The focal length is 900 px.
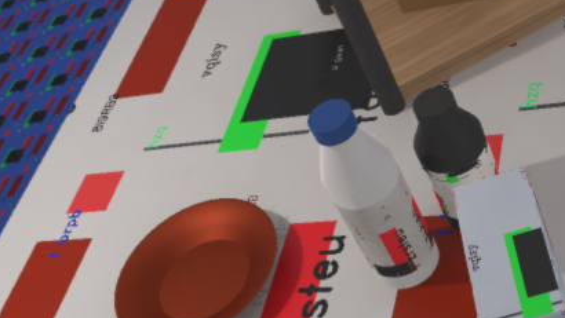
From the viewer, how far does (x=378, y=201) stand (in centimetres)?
60.1

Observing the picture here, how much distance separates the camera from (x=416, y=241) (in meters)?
0.639

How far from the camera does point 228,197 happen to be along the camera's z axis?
818 mm

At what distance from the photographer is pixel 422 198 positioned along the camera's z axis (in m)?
0.718

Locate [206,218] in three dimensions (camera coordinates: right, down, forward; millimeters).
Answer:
(-65, 51, 789)

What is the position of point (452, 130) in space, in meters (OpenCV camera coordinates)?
(0.117, -0.020, 0.617)

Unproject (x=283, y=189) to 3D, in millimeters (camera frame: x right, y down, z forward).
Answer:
(1, 27, 795)

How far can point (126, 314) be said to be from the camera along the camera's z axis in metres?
0.743

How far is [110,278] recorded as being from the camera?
0.809 metres

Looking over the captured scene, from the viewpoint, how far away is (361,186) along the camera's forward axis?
591 mm

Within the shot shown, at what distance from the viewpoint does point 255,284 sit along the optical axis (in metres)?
0.710

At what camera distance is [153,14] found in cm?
109.6
